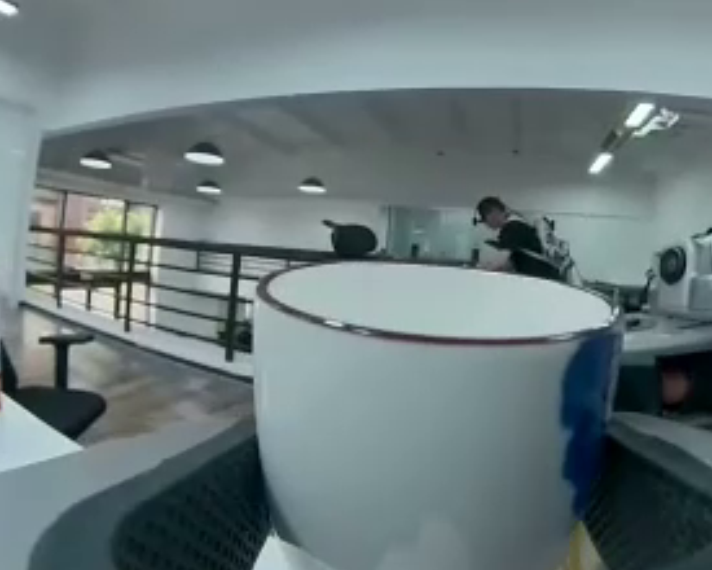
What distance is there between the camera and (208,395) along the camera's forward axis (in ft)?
9.199

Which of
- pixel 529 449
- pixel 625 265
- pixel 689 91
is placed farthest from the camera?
pixel 625 265

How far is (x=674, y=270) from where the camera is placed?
14.9cm

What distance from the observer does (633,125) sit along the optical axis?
3.476 m

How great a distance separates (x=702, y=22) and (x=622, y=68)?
746mm

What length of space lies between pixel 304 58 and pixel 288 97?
328mm

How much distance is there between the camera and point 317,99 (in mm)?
2854

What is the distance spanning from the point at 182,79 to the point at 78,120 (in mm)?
1700

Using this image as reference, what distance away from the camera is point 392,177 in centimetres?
572.8

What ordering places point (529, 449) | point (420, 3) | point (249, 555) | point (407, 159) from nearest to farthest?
1. point (529, 449)
2. point (249, 555)
3. point (420, 3)
4. point (407, 159)

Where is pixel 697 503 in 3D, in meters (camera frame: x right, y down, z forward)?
(0.051, 0.037, 0.044)

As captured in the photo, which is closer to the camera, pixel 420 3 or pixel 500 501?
pixel 500 501

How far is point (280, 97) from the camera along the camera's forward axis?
2874mm

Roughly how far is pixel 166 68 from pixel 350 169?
3080 mm

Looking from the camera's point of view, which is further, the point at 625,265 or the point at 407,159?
the point at 407,159

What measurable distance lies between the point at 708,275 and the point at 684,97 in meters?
2.771

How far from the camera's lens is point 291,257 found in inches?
123.41

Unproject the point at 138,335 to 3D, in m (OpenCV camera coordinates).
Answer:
(-2.083, 0.513, 3.658)

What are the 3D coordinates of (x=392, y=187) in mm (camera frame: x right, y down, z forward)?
(526, -1459, 5739)

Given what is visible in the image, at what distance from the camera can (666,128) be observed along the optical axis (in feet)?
11.483

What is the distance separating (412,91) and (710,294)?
8.991 feet

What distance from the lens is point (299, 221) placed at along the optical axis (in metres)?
5.789

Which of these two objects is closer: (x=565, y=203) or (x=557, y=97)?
(x=557, y=97)
